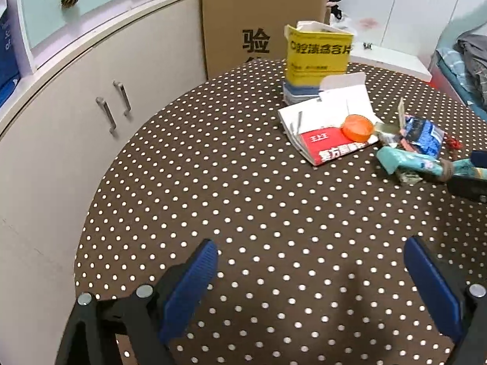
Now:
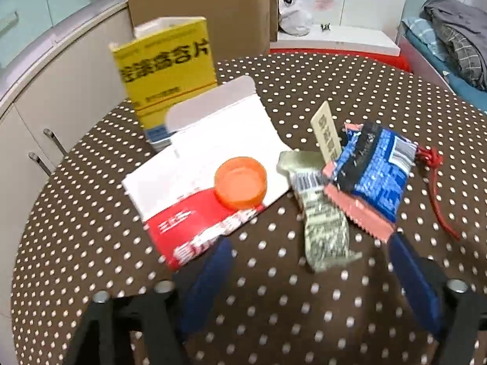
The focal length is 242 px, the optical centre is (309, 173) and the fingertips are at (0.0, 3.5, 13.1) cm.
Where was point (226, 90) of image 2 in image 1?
[351, 77]
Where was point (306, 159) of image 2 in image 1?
[387, 128]
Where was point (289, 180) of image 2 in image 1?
[378, 137]
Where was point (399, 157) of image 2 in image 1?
[436, 134]
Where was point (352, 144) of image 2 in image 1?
[411, 123]
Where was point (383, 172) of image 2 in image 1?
[428, 139]
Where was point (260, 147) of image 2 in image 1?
[366, 114]
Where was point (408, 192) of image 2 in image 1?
[441, 155]
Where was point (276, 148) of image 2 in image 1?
[373, 117]
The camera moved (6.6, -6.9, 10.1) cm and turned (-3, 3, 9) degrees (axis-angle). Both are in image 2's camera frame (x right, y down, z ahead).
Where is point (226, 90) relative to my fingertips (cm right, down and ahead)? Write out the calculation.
Same point in image 1: (351, 77)
Lens distortion: too large to triangulate
Depth ≈ 13.6 cm
Right of the camera ≈ -5.1 cm
Down from the camera ≈ -5.0 cm
Offset = (right, down, depth) - fingertips = (-5.1, -5.0, 13.6) - (0.0, 3.5, 13.1) = (-5.1, -8.5, 0.5) cm
Is that point where the fingertips would close? no
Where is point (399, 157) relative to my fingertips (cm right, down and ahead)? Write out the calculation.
Same point in image 1: (436, 134)
Lens distortion: too large to triangulate
Depth ≈ 14.7 cm
Right of the camera ≈ 5.7 cm
Down from the camera ≈ -1.0 cm
Offset = (right, down, depth) - fingertips = (5.7, -1.0, 14.7) - (0.0, 3.5, 13.1) = (5.7, -4.5, 1.6) cm
Is that point where the fingertips would close? no
